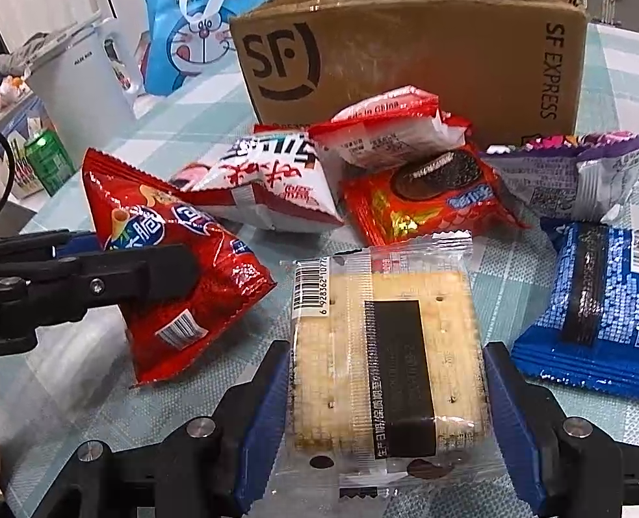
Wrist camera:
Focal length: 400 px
The depth of the blue biscuit pack at pixel column 602, row 310 is 12.2cm.
The distance from the camera to the purple bag at pixel column 576, row 174 is 12.9cm.
The picture puts the surface at column 292, row 374 at a depth of 11.8cm.
